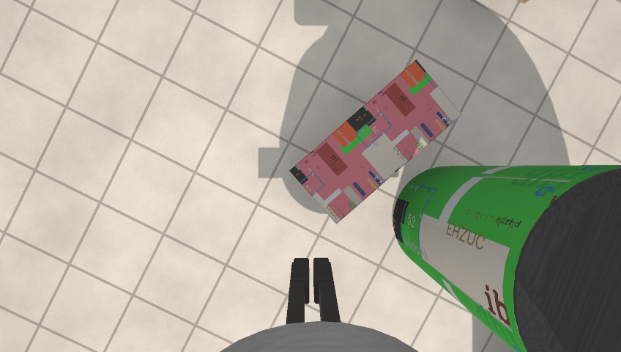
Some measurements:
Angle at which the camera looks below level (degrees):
88
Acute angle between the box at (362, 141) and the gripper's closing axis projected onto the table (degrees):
41
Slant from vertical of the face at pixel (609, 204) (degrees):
90
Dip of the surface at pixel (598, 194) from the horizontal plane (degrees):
44
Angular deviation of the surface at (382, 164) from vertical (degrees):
90
